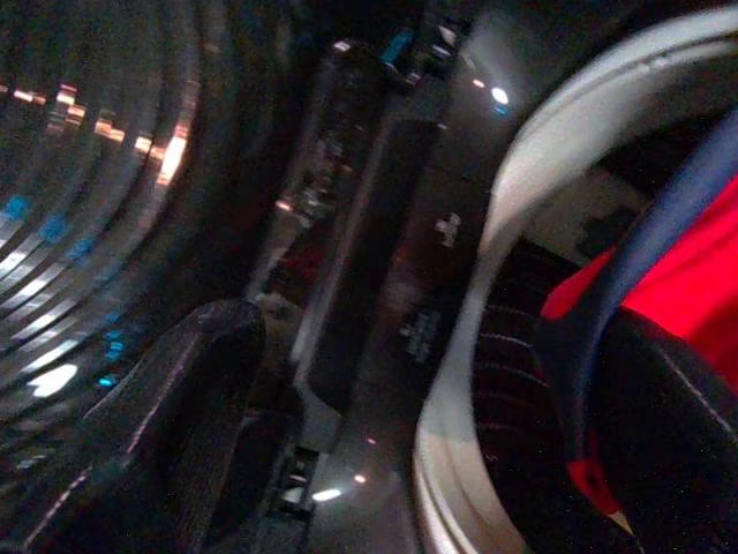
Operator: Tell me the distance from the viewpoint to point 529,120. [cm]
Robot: Somewhere near 36.6 centimeters.
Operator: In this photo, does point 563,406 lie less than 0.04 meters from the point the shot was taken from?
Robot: no
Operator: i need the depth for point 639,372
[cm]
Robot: Close to 7.5 centimeters.
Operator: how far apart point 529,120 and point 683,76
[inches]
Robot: About 4.5 inches.
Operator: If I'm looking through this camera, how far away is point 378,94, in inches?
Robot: About 11.8 inches.
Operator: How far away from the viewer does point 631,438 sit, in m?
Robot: Roughly 0.077 meters from the viewpoint.
